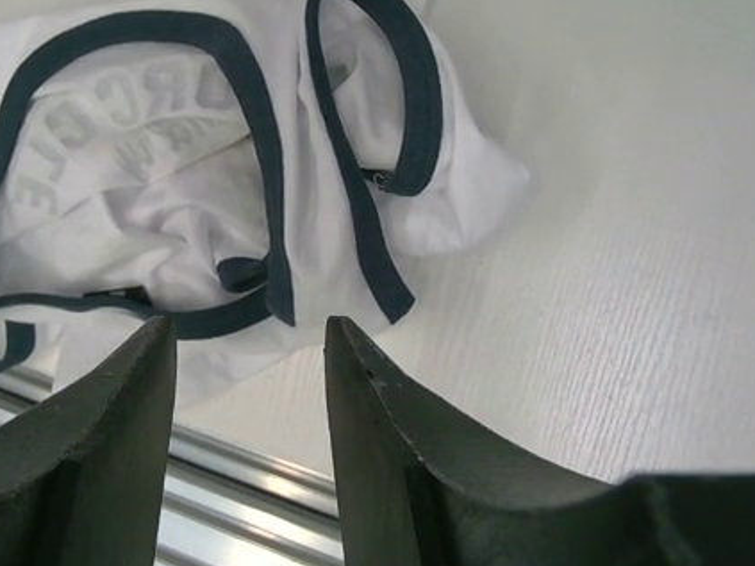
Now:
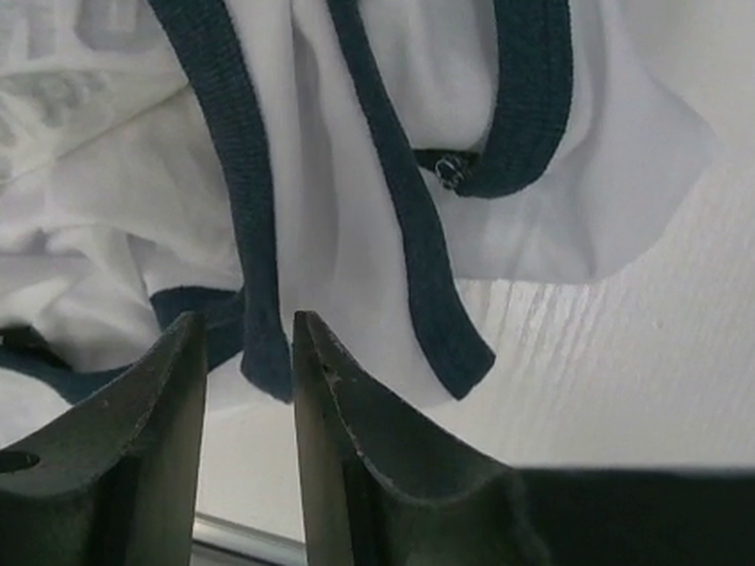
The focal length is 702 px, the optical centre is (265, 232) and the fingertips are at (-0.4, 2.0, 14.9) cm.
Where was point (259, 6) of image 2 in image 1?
[282, 88]
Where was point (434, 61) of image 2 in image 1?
[371, 122]
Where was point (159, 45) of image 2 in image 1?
[234, 107]
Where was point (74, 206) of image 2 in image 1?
[182, 194]
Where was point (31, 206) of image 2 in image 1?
[158, 197]
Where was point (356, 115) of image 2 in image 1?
[329, 148]
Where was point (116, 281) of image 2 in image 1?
[197, 254]
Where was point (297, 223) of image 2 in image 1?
[296, 212]
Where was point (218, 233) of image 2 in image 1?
[258, 221]
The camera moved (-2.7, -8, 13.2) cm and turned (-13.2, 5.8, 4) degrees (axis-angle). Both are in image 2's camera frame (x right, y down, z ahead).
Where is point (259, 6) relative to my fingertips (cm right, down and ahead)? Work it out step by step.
Same point in image 1: (282, 88)
Lens distortion: small
Corrected for the turn = (282, 88) rotated by (13.2, -5.8, -4) degrees = (192, -91)
Shift in y = -91 - 6 = -97 px
Pixels from centre = -91 - 232 = -323 px
Depth = (focal length × move down - pixels from centre × move ahead) / shift = (702 × (-8) - (-323) × 13.2) / (-97) = (-5616 - (-4263.6)) / (-97) = -1352.4 / (-97) = 13.9 cm
Right of the camera = (x - centre x) × depth / focal length = (259 - 265) × 13.9 / 702 = -0.1 cm
Down from the camera = (y - centre y) × depth / focal length = (6 - 232) × 13.9 / 702 = -4.5 cm
From the fingertips = (right, down, depth) - fingertips = (-0.1, -4.5, 13.9) - (-0.4, 2.0, 14.9) = (0.3, -6.5, -1.0) cm
Between the fingers? no
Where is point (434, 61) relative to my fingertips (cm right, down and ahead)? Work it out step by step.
Same point in image 1: (371, 122)
Lens distortion: small
Corrected for the turn = (371, 122) rotated by (13.2, -5.8, -4) degrees = (289, -56)
Shift in x = 289 - 434 = -145 px
Pixels from centre = 289 - 265 = 24 px
Depth = (focal length × move right - pixels from centre × move ahead) / shift = (702 × (-2.7) - 24 × 13.2) / (-145) = (-1895.4 - 316.8) / (-145) = -2212.2 / (-145) = 15.3 cm
Right of the camera = (x - centre x) × depth / focal length = (434 - 265) × 15.3 / 702 = 3.7 cm
Down from the camera = (y - centre y) × depth / focal length = (61 - 232) × 15.3 / 702 = -3.7 cm
From the fingertips = (right, down, depth) - fingertips = (3.7, -3.7, 15.3) - (-0.4, 2.0, 14.9) = (4.1, -5.7, 0.4) cm
Between the fingers? no
